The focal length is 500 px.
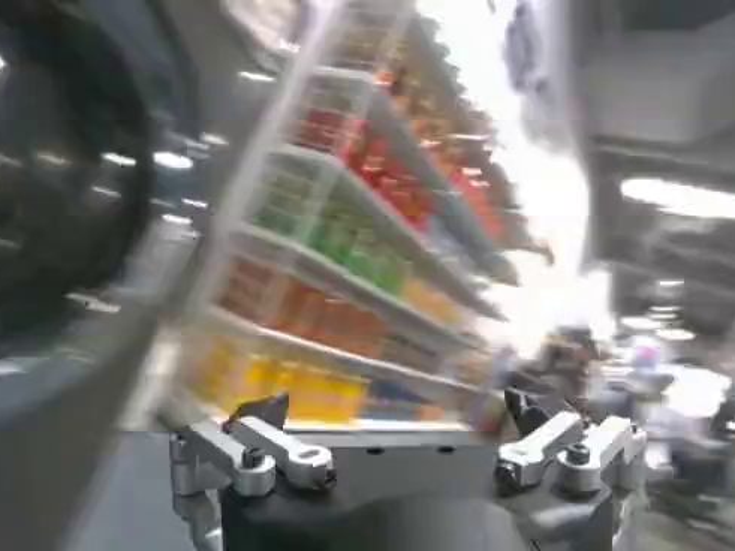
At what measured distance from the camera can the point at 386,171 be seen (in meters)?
2.099

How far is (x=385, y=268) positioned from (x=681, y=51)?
3347 millimetres

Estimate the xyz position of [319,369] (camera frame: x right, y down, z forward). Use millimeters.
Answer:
(-211, 413, 2189)

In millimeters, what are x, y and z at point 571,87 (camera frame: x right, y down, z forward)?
(1901, -1750, 4594)

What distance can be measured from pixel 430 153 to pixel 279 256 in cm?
86.8

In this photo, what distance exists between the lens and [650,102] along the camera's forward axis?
449.2 centimetres

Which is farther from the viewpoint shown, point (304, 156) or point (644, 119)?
point (644, 119)

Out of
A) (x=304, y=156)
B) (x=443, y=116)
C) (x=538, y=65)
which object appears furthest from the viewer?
(x=538, y=65)

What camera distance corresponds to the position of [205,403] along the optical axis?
1679 mm

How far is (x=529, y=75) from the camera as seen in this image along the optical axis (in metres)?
3.727

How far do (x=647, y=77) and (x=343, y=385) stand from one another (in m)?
3.894

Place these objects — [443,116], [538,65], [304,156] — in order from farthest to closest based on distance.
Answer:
[538,65] → [443,116] → [304,156]

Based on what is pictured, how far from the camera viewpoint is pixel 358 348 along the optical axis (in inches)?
96.75

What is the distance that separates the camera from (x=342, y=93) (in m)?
1.760

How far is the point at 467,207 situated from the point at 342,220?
1.008 metres

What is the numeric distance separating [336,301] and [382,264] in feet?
1.070

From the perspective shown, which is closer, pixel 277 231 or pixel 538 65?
pixel 277 231

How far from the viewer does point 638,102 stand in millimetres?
4571

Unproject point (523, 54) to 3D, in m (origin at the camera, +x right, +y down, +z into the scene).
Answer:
(1.116, -1.578, 3.538)

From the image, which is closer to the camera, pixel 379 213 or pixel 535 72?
pixel 379 213

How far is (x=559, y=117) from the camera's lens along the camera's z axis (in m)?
4.580

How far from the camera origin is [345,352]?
232.4 cm

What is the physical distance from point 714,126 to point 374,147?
4064mm
